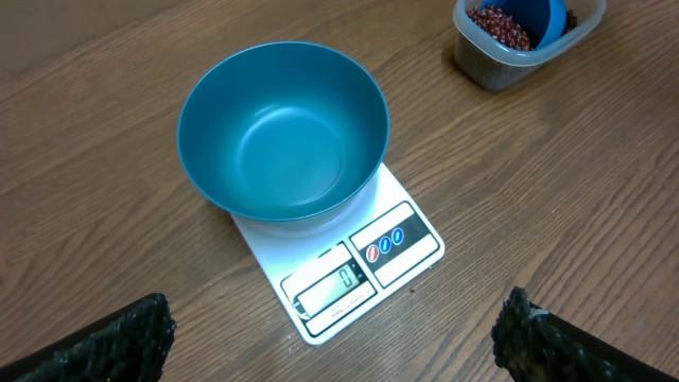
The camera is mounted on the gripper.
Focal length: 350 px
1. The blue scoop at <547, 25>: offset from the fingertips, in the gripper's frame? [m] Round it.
Right by 0.22 m / up by 0.07 m / forward by 0.33 m
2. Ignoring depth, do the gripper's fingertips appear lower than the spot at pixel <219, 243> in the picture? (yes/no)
Yes
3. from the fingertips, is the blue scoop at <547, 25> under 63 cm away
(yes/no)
Yes
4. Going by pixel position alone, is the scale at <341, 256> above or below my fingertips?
Above
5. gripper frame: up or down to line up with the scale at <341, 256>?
Down
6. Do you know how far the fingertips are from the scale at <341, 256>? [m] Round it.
Approximately 0.22 m
